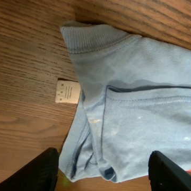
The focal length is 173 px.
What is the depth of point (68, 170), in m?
0.244
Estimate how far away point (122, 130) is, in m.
0.190
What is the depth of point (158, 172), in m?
0.081
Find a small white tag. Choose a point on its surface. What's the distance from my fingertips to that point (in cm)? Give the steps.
Where the fingertips would meet: at (103, 157), depth ≈ 9.5 cm
Small white tag: at (68, 92), depth ≈ 16.8 cm
Forward = object depth − fingertip depth = 16.8 − 9.5 = 7.3 cm
Right of the fingertips ≈ -3.5 cm
Down from the fingertips ≈ -3.7 cm
Straight-line distance = √(forward² + right² + down²) = √(7.3² + (-3.5)² + (-3.7)²) = 8.9 cm
